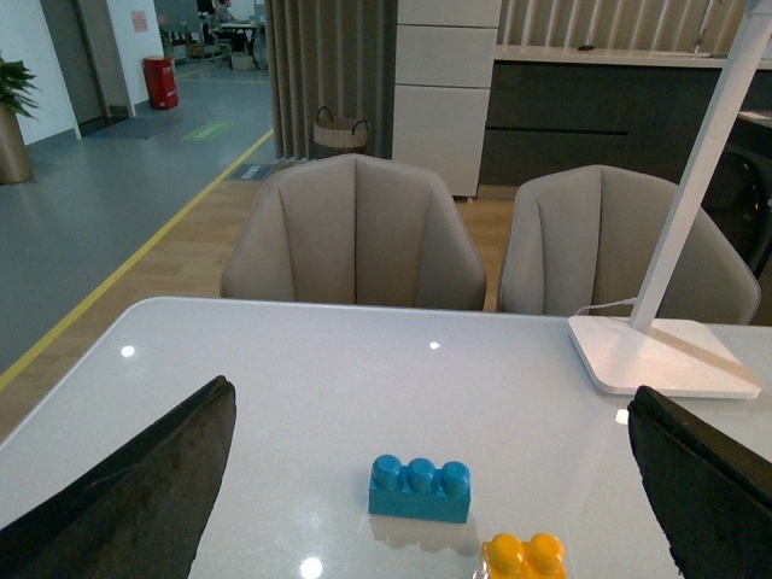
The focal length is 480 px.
Prompt: Find: distance between gripper tips and the blue brick at (x=414, y=491).
Response: 379mm

